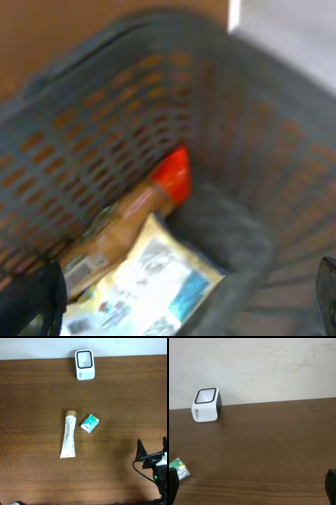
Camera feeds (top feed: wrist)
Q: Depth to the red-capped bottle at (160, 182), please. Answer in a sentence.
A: Its depth is about 44.1cm.
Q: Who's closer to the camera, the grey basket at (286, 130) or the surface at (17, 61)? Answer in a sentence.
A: The closer one is the grey basket at (286, 130).
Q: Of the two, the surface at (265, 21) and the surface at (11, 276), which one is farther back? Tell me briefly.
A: Probably the surface at (265, 21).
